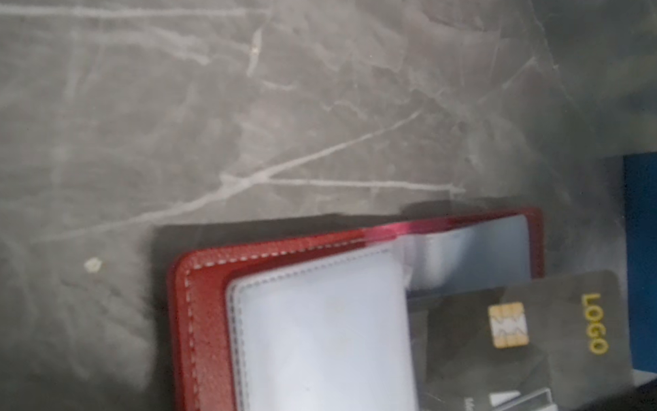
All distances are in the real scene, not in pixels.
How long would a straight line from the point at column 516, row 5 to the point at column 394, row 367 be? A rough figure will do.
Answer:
About 14 cm
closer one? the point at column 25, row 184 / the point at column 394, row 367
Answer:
The point at column 25, row 184
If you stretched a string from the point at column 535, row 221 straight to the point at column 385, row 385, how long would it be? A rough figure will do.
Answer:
About 10 cm
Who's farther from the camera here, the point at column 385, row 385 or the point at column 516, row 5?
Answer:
The point at column 516, row 5
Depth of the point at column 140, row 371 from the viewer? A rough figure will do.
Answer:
About 8 cm
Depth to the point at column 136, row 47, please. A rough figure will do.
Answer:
About 9 cm
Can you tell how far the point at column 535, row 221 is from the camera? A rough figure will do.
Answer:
About 20 cm
